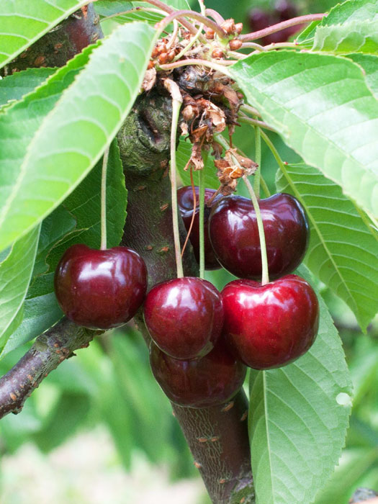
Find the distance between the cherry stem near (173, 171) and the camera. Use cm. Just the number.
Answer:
23.2
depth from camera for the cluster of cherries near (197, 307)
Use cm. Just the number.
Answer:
22.5
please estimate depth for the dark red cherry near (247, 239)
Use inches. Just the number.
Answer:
9.7
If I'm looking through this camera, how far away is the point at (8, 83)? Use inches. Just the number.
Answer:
9.2
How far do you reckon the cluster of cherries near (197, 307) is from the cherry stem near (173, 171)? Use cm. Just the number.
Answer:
3.6
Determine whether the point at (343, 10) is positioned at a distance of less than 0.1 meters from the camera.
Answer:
No
